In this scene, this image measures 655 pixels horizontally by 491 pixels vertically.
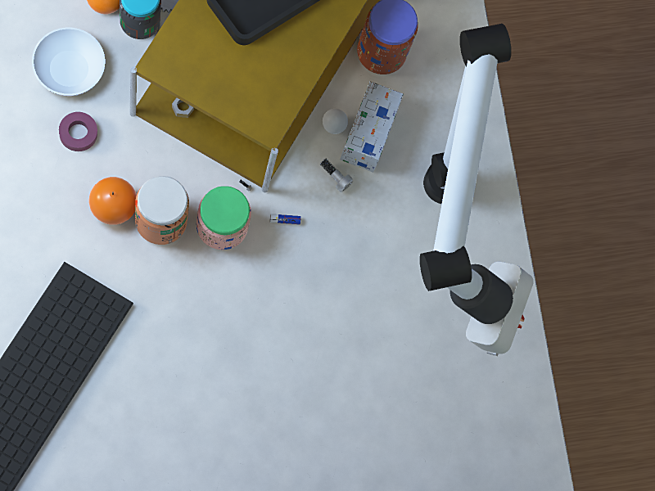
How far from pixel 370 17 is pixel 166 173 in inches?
16.59

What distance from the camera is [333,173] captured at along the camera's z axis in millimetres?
2962

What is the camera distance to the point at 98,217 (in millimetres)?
2876

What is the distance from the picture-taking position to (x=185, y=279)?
9.546 feet

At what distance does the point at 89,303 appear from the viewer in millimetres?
2865

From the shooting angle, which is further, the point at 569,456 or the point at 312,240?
the point at 569,456

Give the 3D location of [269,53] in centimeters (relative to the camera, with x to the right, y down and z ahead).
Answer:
(-9.1, -30.1, 281.0)

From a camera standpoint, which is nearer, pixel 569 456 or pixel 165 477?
pixel 165 477

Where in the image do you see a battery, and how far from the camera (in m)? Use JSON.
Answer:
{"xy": [285, 218], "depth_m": 2.940}

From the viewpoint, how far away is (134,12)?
2.907 meters

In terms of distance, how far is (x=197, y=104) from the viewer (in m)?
2.775

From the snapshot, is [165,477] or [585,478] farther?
[585,478]

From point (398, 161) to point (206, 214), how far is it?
36.2 cm

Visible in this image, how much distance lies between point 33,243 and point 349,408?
1.893 feet

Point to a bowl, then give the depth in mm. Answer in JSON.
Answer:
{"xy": [68, 61], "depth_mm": 2982}

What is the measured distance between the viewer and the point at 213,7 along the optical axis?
2.804 m

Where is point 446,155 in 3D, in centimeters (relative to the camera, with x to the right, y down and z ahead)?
(19.0, -14.3, 285.9)

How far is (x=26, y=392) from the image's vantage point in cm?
281.9

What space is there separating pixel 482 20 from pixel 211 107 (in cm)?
57.3
